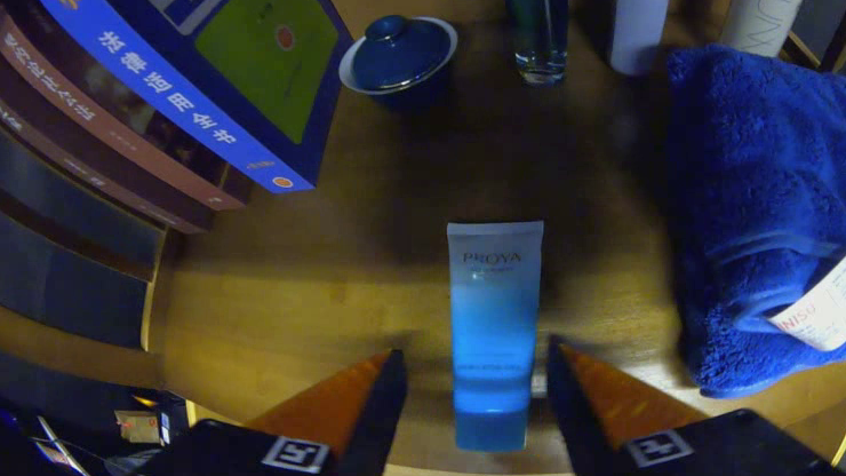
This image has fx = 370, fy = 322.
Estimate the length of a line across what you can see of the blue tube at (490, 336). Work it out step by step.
True size ~ 3.7 cm
Edges: (451, 338), (535, 335)
Size in the image = sqrt((535 - 451)**2 + (338 - 335)**2) = 84 px
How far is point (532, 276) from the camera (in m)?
0.172
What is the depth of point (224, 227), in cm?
23.5
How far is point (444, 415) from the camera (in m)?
0.157
